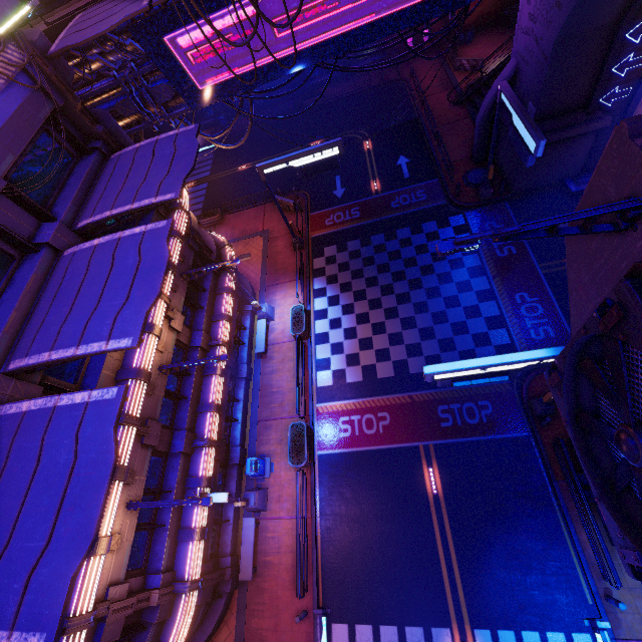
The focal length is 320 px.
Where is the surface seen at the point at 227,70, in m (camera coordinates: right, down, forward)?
(-4.54, -12.12, 15.55)

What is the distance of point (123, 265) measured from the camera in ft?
28.6

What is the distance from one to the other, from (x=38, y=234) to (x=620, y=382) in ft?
49.3

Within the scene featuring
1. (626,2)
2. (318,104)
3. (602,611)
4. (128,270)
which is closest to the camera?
(128,270)

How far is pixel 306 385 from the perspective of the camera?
19.4 m

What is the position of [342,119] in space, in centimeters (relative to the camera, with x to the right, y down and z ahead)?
(218, -2036, 3250)

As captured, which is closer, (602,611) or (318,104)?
(602,611)

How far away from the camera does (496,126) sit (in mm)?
18188

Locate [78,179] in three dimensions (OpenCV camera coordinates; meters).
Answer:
(-8.72, -5.11, 11.55)

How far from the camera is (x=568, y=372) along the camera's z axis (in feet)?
22.9

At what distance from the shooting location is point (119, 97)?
17547 millimetres

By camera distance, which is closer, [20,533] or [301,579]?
[20,533]

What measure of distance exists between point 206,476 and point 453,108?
33113 millimetres

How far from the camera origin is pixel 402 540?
14562 millimetres

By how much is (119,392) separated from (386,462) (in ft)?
44.2

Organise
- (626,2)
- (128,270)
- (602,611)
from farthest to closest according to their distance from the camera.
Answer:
(626,2), (602,611), (128,270)

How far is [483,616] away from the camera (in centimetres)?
1264

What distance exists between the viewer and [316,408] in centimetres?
1873

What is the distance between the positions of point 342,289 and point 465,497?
45.2ft

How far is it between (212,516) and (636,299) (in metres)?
16.9

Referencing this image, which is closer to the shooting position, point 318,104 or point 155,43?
point 155,43

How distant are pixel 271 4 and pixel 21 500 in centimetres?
1822

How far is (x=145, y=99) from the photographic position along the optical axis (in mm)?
17172
